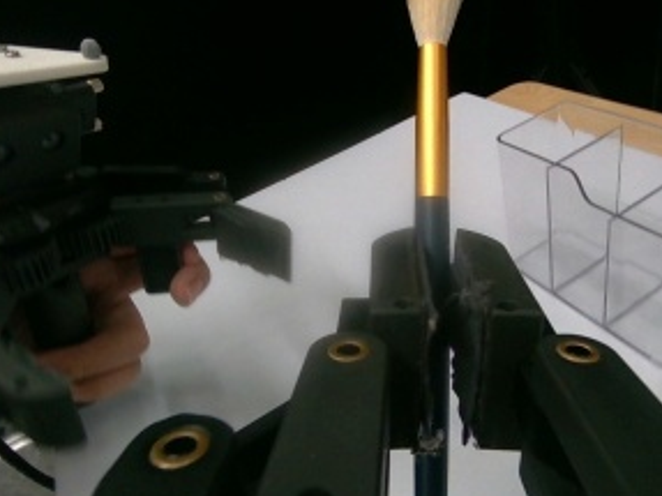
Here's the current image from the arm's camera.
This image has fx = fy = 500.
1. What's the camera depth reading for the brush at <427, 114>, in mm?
90
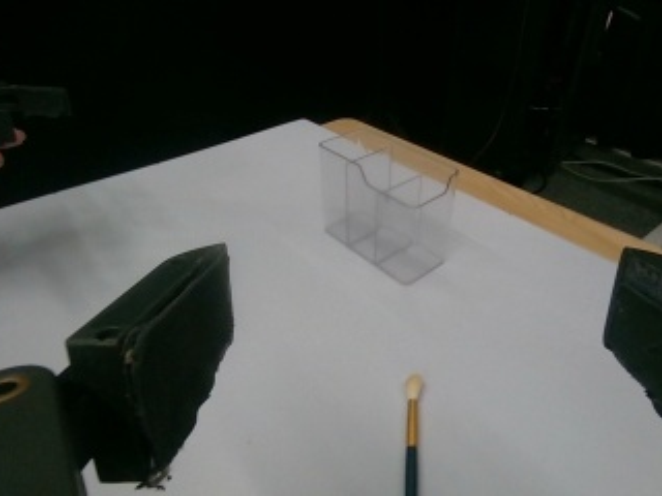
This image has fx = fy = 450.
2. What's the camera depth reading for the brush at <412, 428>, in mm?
294
